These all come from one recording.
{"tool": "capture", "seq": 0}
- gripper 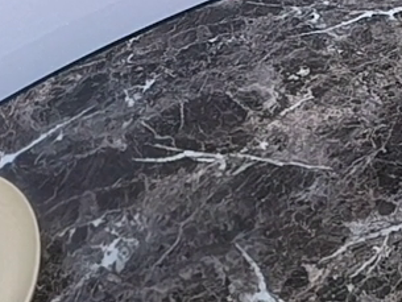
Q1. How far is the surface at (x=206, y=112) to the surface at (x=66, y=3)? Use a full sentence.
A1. The segment joining the surface at (x=206, y=112) and the surface at (x=66, y=3) has a length of 0.207 m.

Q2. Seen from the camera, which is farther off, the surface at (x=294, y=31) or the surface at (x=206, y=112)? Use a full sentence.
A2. Checking the surface at (x=294, y=31) against the surface at (x=206, y=112), the farther from the camera turns out to be the surface at (x=294, y=31).

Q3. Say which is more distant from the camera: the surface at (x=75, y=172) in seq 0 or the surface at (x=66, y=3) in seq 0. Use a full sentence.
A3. Between the surface at (x=75, y=172) in seq 0 and the surface at (x=66, y=3) in seq 0, the object deeper in the scene is the surface at (x=66, y=3) in seq 0.

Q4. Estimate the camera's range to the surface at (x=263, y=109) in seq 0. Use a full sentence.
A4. The z-distance from the camera to the surface at (x=263, y=109) in seq 0 is 0.422 m.

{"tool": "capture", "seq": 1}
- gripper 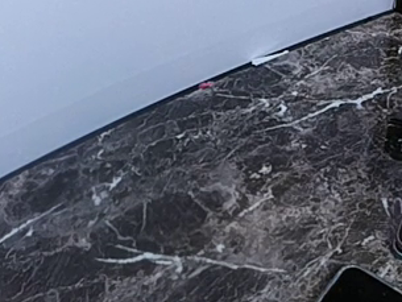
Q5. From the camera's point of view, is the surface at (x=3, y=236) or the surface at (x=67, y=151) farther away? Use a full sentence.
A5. Comparing how far the surface at (x=67, y=151) and the surface at (x=3, y=236) are from the camera, the farther is the surface at (x=67, y=151).

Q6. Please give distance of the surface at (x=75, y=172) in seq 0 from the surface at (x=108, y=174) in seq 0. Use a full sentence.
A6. Measured point to point, the surface at (x=75, y=172) in seq 0 and the surface at (x=108, y=174) in seq 0 are 0.032 m apart.

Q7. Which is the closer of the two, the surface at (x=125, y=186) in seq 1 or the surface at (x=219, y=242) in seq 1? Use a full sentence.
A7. Between the surface at (x=125, y=186) in seq 1 and the surface at (x=219, y=242) in seq 1, the one that comes first in depth is the surface at (x=219, y=242) in seq 1.

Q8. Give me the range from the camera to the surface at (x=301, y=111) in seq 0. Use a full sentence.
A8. Relative to the camera, the surface at (x=301, y=111) in seq 0 sits at a depth of 0.417 m.

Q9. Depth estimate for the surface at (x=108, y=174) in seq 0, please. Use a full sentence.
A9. The surface at (x=108, y=174) in seq 0 sits 0.390 m from the camera.

